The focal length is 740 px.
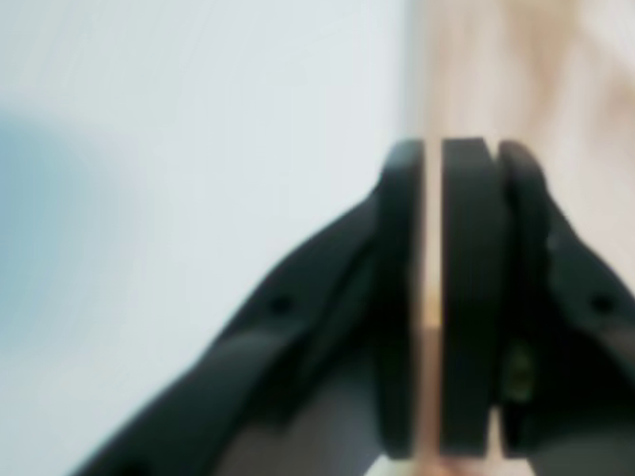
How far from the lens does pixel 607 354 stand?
7.4 cm

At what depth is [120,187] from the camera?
0.160 meters

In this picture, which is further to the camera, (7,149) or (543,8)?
(543,8)

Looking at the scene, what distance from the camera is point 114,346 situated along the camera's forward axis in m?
0.155

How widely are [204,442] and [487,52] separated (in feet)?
0.490

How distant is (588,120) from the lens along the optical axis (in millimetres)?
197

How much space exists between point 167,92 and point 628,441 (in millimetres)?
125

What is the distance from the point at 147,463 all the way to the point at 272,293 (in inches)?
1.10

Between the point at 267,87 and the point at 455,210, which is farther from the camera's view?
the point at 267,87

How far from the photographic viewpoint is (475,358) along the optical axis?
0.302 feet

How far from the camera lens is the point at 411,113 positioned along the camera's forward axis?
7.14 inches

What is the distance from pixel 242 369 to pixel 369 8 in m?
0.128

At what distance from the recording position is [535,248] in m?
0.092

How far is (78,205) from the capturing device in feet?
0.517

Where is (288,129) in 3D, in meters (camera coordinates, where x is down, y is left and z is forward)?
(-0.025, 0.006, 0.172)

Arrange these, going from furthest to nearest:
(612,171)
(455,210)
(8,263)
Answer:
(612,171)
(8,263)
(455,210)

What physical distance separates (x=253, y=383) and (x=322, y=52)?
4.63 inches

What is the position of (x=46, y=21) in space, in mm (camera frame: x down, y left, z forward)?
(-44, 53, 161)

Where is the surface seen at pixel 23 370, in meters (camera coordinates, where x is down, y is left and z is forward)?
(0.025, 0.053, 0.150)

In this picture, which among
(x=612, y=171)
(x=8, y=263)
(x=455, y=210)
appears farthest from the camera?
(x=612, y=171)

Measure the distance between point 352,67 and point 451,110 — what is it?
27mm

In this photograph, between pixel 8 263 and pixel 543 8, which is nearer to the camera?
pixel 8 263

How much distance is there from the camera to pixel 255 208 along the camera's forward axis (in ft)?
0.548
